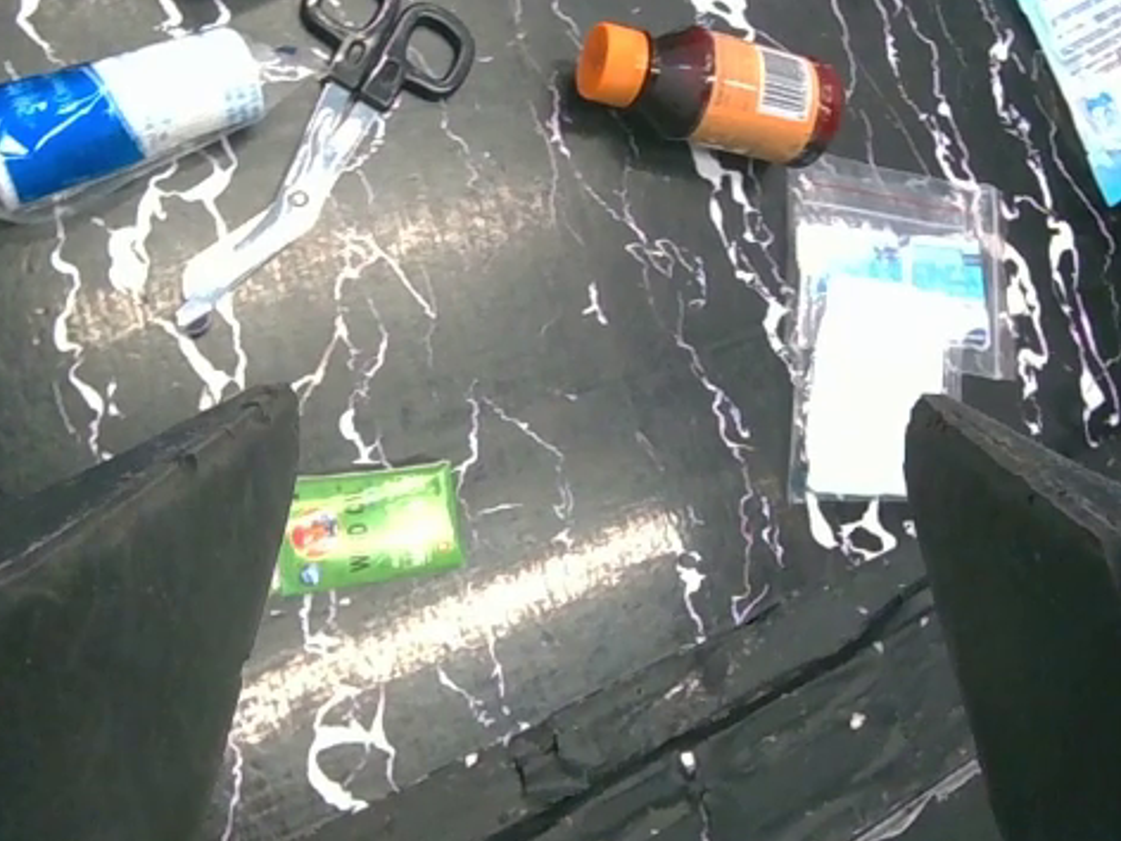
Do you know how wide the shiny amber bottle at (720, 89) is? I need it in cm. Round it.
4 centimetres
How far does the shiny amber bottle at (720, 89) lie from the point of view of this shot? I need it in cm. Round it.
38 centimetres
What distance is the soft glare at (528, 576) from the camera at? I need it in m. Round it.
0.36 metres
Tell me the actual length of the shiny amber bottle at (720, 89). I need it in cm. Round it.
10 centimetres
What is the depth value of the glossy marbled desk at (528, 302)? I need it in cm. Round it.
38 centimetres
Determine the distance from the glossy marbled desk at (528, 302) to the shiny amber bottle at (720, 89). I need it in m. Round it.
0.11 metres
